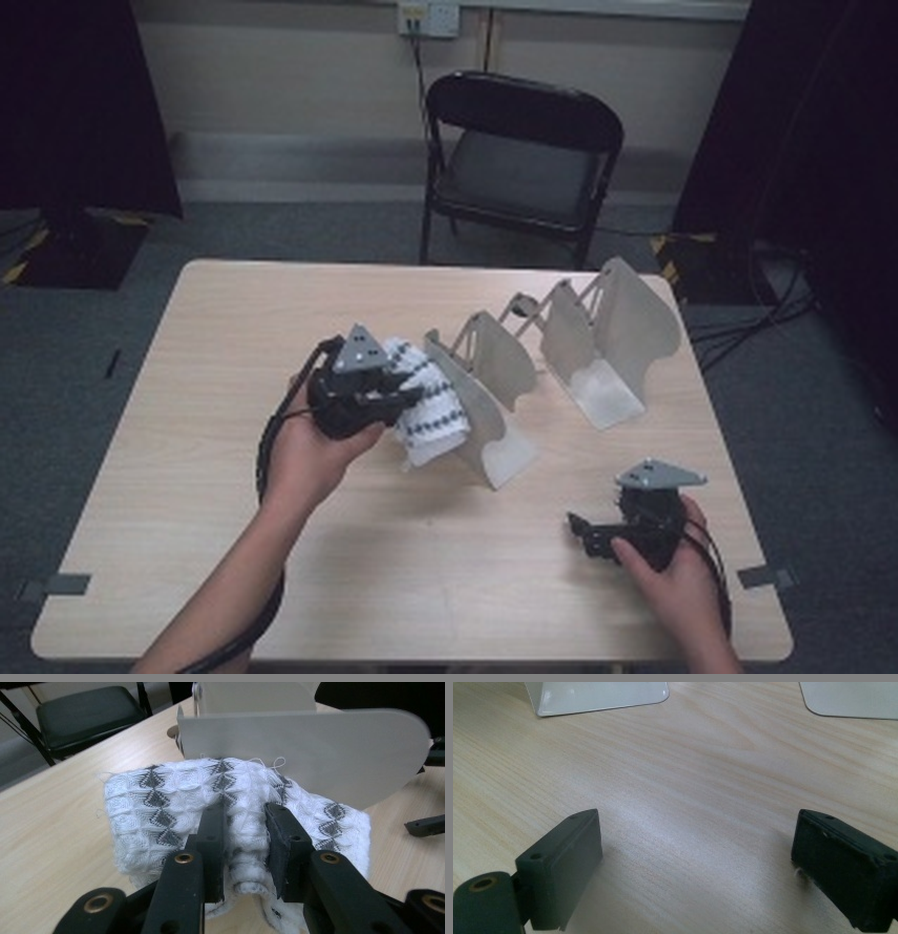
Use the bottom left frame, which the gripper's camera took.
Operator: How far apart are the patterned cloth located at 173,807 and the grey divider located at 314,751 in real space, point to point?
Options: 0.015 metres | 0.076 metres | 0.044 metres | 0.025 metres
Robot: 0.076 metres
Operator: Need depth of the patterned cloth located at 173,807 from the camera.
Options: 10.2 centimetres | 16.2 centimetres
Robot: 10.2 centimetres
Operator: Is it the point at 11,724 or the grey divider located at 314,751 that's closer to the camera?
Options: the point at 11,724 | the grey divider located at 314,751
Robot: the grey divider located at 314,751
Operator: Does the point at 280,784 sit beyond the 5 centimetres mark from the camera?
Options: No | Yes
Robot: Yes
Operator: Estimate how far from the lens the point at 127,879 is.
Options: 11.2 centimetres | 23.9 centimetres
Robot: 23.9 centimetres
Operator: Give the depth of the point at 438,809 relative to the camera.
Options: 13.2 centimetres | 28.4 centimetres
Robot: 28.4 centimetres
